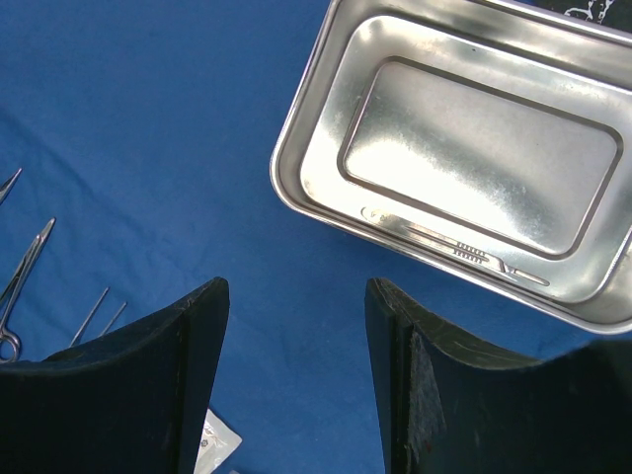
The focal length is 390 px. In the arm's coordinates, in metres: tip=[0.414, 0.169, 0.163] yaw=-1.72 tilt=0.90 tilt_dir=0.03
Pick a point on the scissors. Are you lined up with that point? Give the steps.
Scissors: at (12, 291)
Going straight down, the gripper lands at: (340, 264)
Gap right in the picture ≈ -0.291 m
Gap up in the picture ≈ -0.030 m
Picture right, in the arm's axes = (cos(yaw), sin(yaw)) = (cos(-1.72), sin(-1.72)) = (-0.149, -0.989)
Picture up, in the arm's axes = (-sin(yaw), cos(yaw)) = (0.989, -0.149)
Move = gap right × picture right + gap up × picture up = -0.291 × (-0.149, -0.989) + (-0.030) × (0.989, -0.149) = (0.014, 0.292) m
Goal = tip + move = (0.414, 0.169) + (0.014, 0.292) = (0.428, 0.461) m
Distance to move = √(0.014² + 0.292²) = 0.292 m
Lined up (within 0.02 m)? 0.292 ≥ 0.02, so no
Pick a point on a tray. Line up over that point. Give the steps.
Tray: at (457, 130)
Going straight down, the gripper lands at: (340, 264)
Gap right in the picture ≈ 0.082 m
Gap up in the picture ≈ 0.094 m
Picture right, in the arm's axes = (cos(yaw), sin(yaw)) = (cos(-1.72), sin(-1.72)) = (-0.149, -0.989)
Picture up, in the arm's axes = (-sin(yaw), cos(yaw)) = (0.989, -0.149)
Move = gap right × picture right + gap up × picture up = 0.082 × (-0.149, -0.989) + 0.094 × (0.989, -0.149) = (0.081, -0.095) m
Goal = tip + move = (0.414, 0.169) + (0.081, -0.095) = (0.495, 0.074) m
Distance to move = √(0.081² + (-0.095)²) = 0.125 m
Lined up to begin with (within 0.02 m)? 0.125 ≥ 0.02, so no
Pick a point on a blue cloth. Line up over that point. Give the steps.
Blue cloth: at (143, 109)
Going straight down, the gripper lands at: (340, 264)
Gap right in the picture ≈ -0.159 m
Gap up in the picture ≈ 0.122 m
Picture right, in the arm's axes = (cos(yaw), sin(yaw)) = (cos(-1.72), sin(-1.72)) = (-0.149, -0.989)
Picture up, in the arm's axes = (-sin(yaw), cos(yaw)) = (0.989, -0.149)
Move = gap right × picture right + gap up × picture up = -0.159 × (-0.149, -0.989) + 0.122 × (0.989, -0.149) = (0.144, 0.139) m
Goal = tip + move = (0.414, 0.169) + (0.144, 0.139) = (0.558, 0.308) m
Distance to move = √(0.144² + 0.139²) = 0.200 m
Lined up to begin with (within 0.02 m)? 0.200 ≥ 0.02, so no
